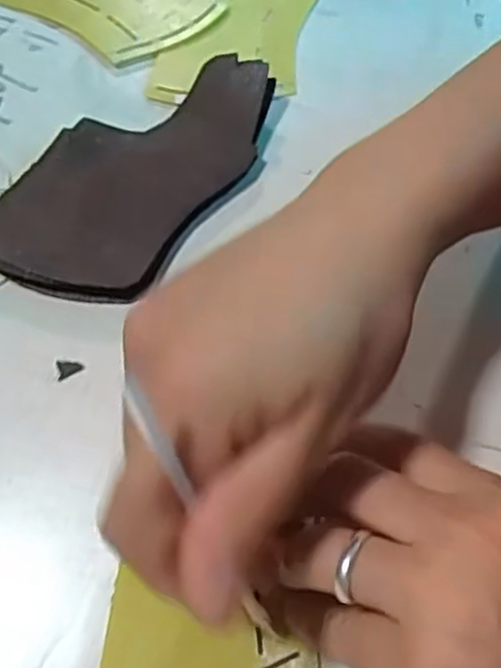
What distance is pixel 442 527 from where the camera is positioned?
0.202m

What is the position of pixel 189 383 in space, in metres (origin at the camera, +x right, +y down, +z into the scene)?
(-0.015, 0.012, 0.171)

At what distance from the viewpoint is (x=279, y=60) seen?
1.210ft

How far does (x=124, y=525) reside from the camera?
17.9 cm

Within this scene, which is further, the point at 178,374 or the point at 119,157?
the point at 119,157

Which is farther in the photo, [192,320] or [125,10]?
[125,10]

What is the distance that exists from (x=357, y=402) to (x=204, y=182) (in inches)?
6.64

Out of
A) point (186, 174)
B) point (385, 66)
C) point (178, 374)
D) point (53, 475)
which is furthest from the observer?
point (385, 66)

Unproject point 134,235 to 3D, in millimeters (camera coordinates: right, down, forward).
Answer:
(-51, -44, 310)

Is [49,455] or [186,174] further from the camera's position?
[186,174]

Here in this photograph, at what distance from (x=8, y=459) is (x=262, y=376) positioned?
5.86 inches

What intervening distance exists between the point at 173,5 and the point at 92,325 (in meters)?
0.198

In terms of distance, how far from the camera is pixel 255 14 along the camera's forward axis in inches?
15.19

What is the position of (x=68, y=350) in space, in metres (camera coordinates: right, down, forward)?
(-0.076, 0.006, 0.297)

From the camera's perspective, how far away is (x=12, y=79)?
0.367 meters

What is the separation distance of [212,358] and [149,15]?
0.920 feet

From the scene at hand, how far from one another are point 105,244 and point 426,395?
15.3 cm

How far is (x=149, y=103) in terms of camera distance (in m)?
0.358

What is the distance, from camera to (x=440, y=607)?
0.185 metres

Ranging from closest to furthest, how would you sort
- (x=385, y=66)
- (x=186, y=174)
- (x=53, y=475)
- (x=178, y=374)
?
(x=178, y=374)
(x=53, y=475)
(x=186, y=174)
(x=385, y=66)

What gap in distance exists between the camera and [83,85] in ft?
1.191

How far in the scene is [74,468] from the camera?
10.90 inches

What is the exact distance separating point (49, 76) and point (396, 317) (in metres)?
0.261
